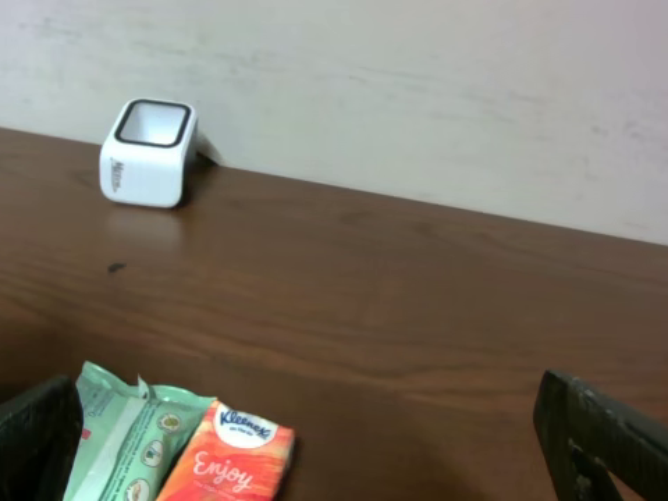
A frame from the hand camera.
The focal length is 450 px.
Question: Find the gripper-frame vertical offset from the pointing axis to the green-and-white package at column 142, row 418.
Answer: 10.7 cm down

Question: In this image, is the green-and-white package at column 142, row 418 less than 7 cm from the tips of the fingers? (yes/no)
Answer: no

